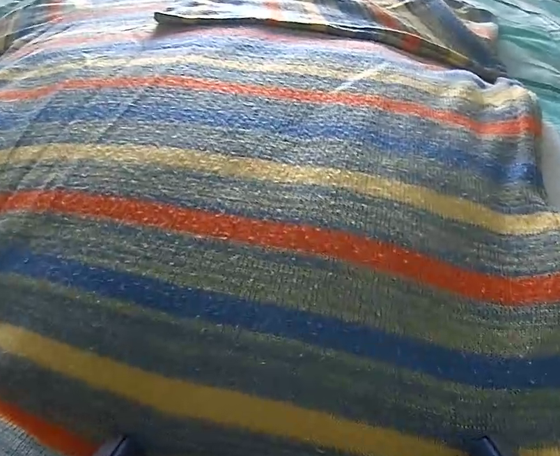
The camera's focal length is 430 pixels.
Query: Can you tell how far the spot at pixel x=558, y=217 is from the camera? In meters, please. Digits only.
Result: 0.119
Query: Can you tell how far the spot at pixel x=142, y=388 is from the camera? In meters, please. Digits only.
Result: 0.096
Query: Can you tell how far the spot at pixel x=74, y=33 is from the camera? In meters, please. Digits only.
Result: 0.263
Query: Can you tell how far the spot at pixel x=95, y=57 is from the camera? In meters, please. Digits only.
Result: 0.217
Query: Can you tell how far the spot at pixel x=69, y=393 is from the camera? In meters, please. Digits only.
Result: 0.096
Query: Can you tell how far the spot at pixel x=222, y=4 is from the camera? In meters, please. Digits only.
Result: 0.290
